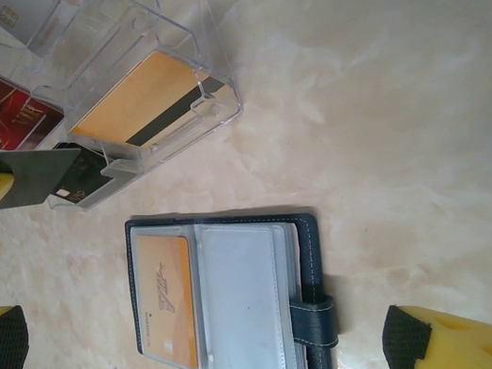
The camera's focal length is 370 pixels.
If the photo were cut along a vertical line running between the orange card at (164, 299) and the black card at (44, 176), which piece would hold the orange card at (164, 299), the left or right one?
right

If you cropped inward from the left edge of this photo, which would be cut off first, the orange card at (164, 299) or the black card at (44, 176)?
the black card

